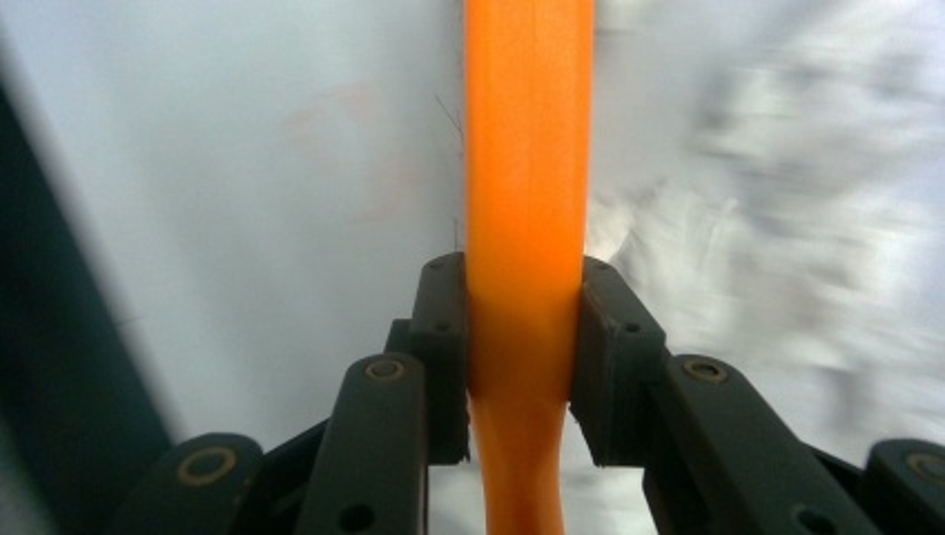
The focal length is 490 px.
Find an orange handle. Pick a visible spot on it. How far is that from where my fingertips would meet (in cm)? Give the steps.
Where the fingertips would meet: pixel (510, 295), depth ≈ 11.2 cm
Orange handle: pixel (529, 36), depth ≈ 7.9 cm
Ahead = object depth - fingertip depth = 7.9 - 11.2 = -3.3 cm
Right of the fingertips ≈ 0.1 cm
Down from the fingertips ≈ -4.4 cm
Distance = √(ahead² + right² + down²) = √((-3.3)² + 0.1² + (-4.4)²) = 5.5 cm
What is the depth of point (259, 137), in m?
0.166
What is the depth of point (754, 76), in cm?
15.5
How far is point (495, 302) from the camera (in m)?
0.089
